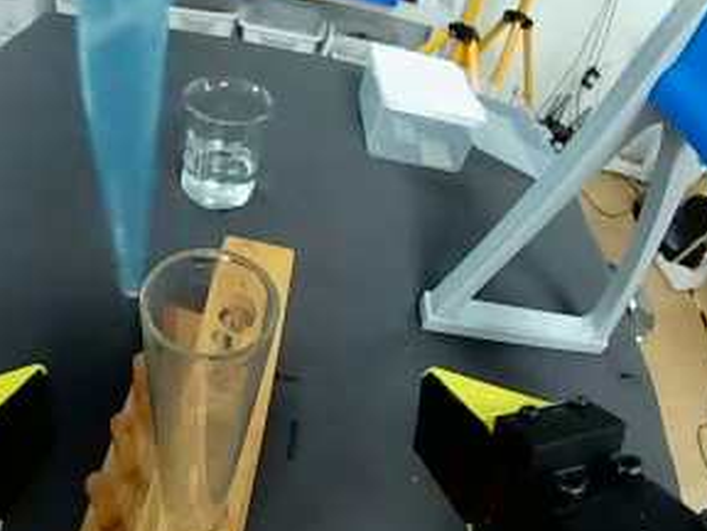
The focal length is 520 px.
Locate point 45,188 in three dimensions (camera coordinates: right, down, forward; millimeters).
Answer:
(-235, -56, 345)

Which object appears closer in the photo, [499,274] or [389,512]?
[389,512]

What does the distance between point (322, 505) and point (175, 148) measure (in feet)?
1.032

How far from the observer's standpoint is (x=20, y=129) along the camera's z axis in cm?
38.0

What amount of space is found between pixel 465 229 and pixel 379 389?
0.620ft

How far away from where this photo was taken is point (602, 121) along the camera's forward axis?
253 mm

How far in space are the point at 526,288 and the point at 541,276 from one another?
0.027 meters

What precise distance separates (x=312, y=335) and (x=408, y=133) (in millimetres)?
235

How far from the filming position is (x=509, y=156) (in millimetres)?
515

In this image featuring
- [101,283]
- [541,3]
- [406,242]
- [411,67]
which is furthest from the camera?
[541,3]

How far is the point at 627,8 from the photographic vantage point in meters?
2.075

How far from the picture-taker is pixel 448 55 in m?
1.756

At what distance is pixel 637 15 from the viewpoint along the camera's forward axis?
209.6 cm

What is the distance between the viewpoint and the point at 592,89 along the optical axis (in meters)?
2.381

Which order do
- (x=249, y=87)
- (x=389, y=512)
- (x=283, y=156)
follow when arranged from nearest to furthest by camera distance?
(x=389, y=512), (x=249, y=87), (x=283, y=156)

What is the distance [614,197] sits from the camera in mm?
2281

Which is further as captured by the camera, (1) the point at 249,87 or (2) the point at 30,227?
(1) the point at 249,87

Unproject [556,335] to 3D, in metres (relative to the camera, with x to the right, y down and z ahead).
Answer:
(0.156, 0.056, 0.373)

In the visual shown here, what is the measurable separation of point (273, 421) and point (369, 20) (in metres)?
2.093

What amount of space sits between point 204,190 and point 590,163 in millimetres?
268

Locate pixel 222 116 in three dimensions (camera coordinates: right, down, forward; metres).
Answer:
(-0.095, -0.109, 0.362)

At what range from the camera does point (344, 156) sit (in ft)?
1.574

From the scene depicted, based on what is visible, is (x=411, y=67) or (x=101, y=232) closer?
(x=101, y=232)
